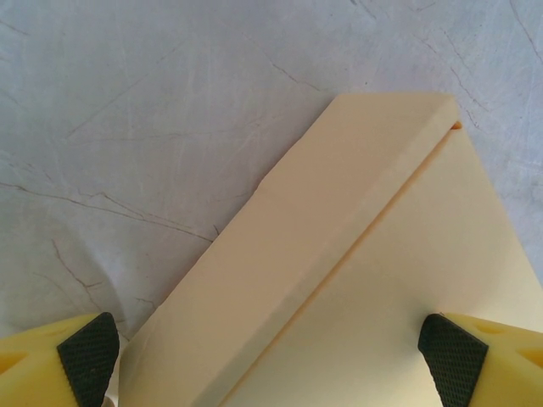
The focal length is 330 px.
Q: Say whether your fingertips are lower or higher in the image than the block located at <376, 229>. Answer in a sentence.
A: The fingertips are lower in the image.
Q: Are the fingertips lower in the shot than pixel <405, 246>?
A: Yes.
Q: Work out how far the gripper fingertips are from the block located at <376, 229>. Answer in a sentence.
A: The block located at <376, 229> lies roughly 4.3 centimetres from the fingertips.
